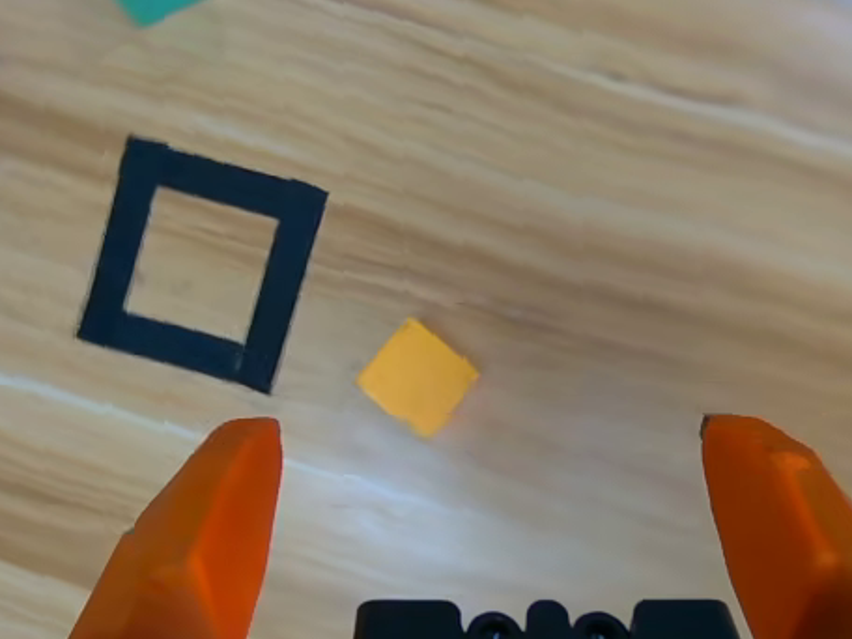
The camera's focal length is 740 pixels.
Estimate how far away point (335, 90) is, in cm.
34.8
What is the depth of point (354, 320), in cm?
35.3
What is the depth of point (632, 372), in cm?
35.0
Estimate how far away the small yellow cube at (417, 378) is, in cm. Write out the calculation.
Real span ≈ 4.2 cm
Edges: (381, 350), (454, 408)
Span in the image = √((454 − 381)² + (408 − 350)²) = 93 px
Distance from the camera = focal length × real span ÷ span in the image = 740 × 4.2 ÷ 93 = 33.4 cm
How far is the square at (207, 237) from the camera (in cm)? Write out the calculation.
Real span ≈ 10.0 cm
Edges: (171, 364), (228, 164)
Span in the image = √((228 − 171)² + (364 − 164)²) = 208 px
Distance from the camera = focal length × real span ÷ span in the image = 740 × 10.0 ÷ 208 = 35.6 cm
